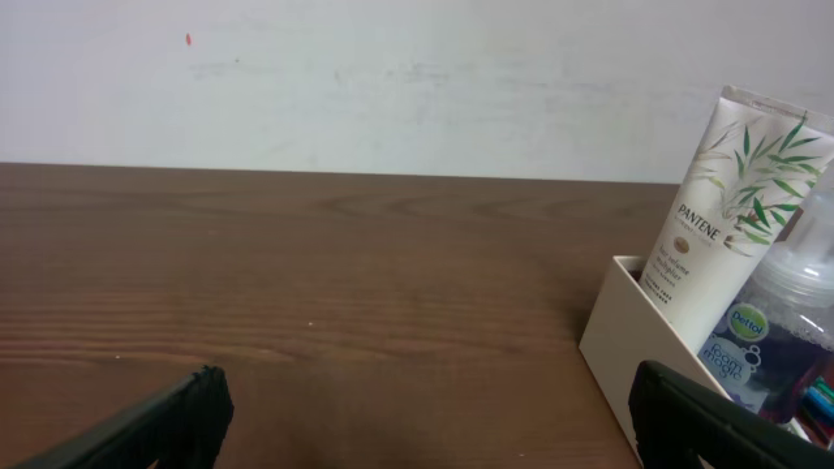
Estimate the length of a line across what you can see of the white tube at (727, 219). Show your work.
Physical size ~ 5.5 cm
Endpoints: (677, 197), (773, 240)
Size in the image = sqrt((773 - 677)**2 + (240 - 197)**2) = 105 px
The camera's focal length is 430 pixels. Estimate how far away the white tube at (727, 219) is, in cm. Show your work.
Depth = focal length * physical size / size in the image = 430 * 5.5 / 105 = 22.5 cm
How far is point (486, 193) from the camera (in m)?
0.596
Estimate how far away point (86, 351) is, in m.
0.304
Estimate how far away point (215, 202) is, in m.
0.512
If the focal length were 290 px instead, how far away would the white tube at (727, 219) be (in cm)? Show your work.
Depth = focal length * physical size / size in the image = 290 * 5.5 / 105 = 15.2 cm
